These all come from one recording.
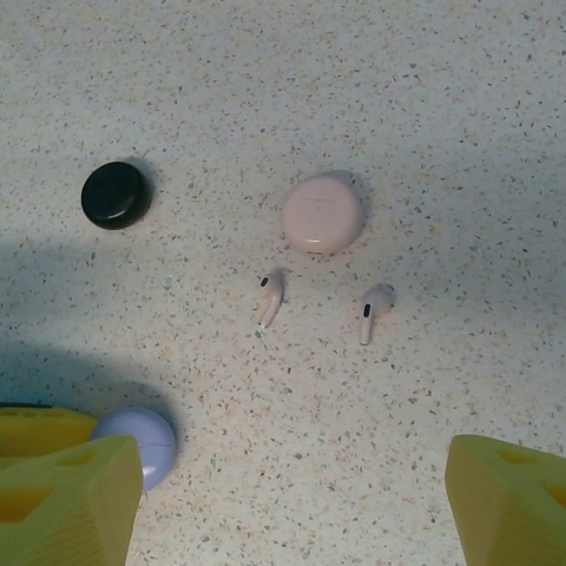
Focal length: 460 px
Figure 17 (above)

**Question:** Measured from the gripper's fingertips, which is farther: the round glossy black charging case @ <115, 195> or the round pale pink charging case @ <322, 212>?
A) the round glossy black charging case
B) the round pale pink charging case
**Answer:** A) the round glossy black charging case

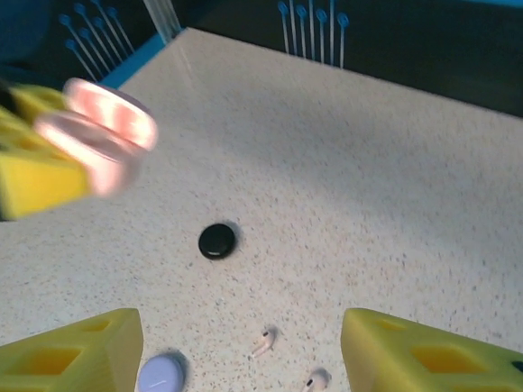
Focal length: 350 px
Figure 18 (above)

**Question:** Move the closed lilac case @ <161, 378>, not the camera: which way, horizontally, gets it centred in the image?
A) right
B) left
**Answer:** A) right

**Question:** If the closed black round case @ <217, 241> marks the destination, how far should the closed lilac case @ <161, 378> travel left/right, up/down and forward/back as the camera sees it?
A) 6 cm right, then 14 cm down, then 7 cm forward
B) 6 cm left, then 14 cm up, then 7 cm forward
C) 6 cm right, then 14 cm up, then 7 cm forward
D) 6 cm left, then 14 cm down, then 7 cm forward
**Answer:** C) 6 cm right, then 14 cm up, then 7 cm forward

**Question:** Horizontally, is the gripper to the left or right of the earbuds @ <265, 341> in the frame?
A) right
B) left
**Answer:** B) left

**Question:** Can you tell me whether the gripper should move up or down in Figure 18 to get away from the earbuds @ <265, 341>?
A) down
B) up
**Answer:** B) up

